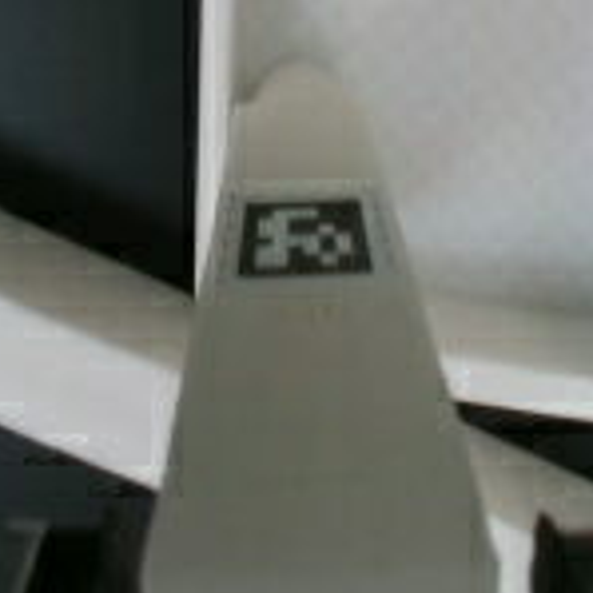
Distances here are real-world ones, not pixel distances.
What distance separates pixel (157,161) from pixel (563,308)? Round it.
Around 5 inches.
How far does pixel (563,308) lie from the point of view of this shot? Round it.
Close to 7 inches.
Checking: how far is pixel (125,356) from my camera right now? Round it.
That's 6 inches.
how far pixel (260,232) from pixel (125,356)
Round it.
Somewhere around 3 inches.
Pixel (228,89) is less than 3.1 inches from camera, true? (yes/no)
No
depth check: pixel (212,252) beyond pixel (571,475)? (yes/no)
No
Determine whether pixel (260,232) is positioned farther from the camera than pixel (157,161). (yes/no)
No
